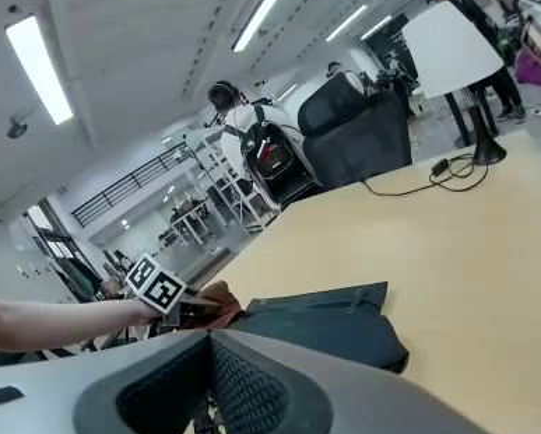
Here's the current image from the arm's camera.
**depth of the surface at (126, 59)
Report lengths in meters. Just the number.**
1.803

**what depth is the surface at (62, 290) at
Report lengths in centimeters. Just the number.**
176.5

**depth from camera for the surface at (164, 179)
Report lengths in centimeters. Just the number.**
370.8

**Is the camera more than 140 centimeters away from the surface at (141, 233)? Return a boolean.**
true

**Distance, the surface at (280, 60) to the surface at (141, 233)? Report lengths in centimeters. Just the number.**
501.7

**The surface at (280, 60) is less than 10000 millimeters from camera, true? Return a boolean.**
true

